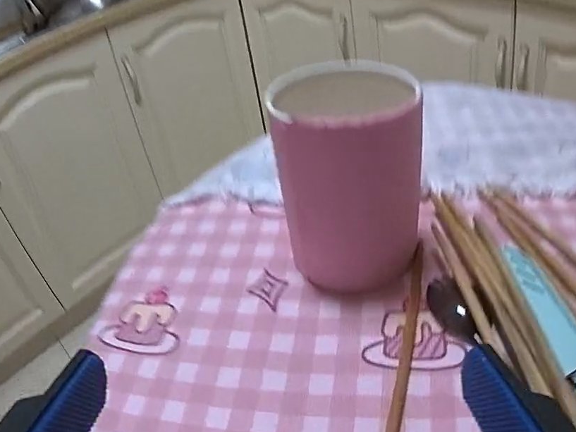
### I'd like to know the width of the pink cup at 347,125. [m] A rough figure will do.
0.07 metres

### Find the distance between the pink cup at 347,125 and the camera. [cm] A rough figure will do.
19 centimetres

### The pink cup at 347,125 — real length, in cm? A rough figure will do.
13 centimetres

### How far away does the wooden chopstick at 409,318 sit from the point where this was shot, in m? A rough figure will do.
0.23 metres

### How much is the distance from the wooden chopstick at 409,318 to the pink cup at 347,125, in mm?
113 millimetres

